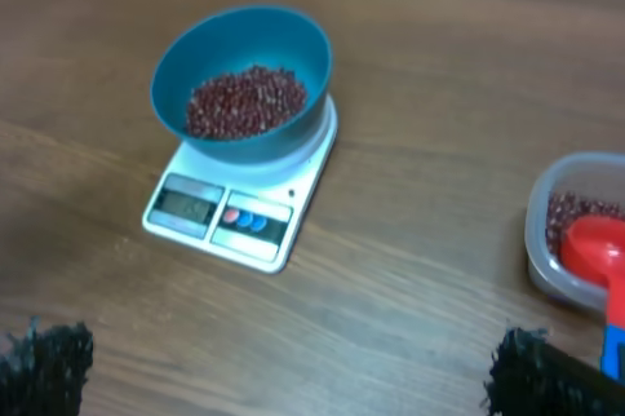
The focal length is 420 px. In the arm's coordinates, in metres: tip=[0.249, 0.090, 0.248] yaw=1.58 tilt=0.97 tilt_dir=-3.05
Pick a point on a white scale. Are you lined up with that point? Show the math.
White scale: at (226, 208)
Where the gripper would land if it went straight down: (338, 415)
Error right in the picture ≈ -0.098 m
Error up in the picture ≈ 0.175 m
Picture right, in the arm's axes = (cos(yaw), sin(yaw)) = (cos(1.58), sin(1.58)) = (-0.009, 1.000)
Picture up, in the arm's axes = (-sin(yaw), cos(yaw)) = (-1.000, -0.009)
Move = error right × picture right + error up × picture up = -0.098 × (-0.009, 1.000) + 0.175 × (-1.000, -0.009) = (-0.174, -0.100) m
Target = tip + move = (0.249, 0.090) + (-0.174, -0.100) = (0.075, -0.010) m
Distance to move = √((-0.174)² + (-0.100)²) = 0.201 m
Lined up (within 0.02 m)? 0.201 ≥ 0.02, so no
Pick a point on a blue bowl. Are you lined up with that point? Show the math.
Blue bowl: at (266, 35)
Where the gripper would land if it went straight down: (338, 415)
Error right in the picture ≈ -0.056 m
Error up in the picture ≈ 0.345 m
Picture right, in the arm's axes = (cos(yaw), sin(yaw)) = (cos(1.58), sin(1.58)) = (-0.009, 1.000)
Picture up, in the arm's axes = (-sin(yaw), cos(yaw)) = (-1.000, -0.009)
Move = error right × picture right + error up × picture up = -0.056 × (-0.009, 1.000) + 0.345 × (-1.000, -0.009) = (-0.344, -0.059) m
Target = tip + move = (0.249, 0.090) + (-0.344, -0.059) = (-0.095, 0.031) m
Distance to move = √((-0.344)² + (-0.059)²) = 0.349 m
Lined up (within 0.02 m)? 0.349 ≥ 0.02, so no
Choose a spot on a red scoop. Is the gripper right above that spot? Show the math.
Red scoop: at (614, 255)
Where the gripper would land if it went straight down: (338, 415)
Error right in the picture ≈ 0.210 m
Error up in the picture ≈ 0.102 m
Picture right, in the arm's axes = (cos(yaw), sin(yaw)) = (cos(1.58), sin(1.58)) = (-0.009, 1.000)
Picture up, in the arm's axes = (-sin(yaw), cos(yaw)) = (-1.000, -0.009)
Move = error right × picture right + error up × picture up = 0.210 × (-0.009, 1.000) + 0.102 × (-1.000, -0.009) = (-0.104, 0.209) m
Target = tip + move = (0.249, 0.090) + (-0.104, 0.209) = (0.145, 0.299) m
Distance to move = √((-0.104)² + 0.209²) = 0.233 m
Lined up (within 0.02 m)? 0.233 ≥ 0.02, so no
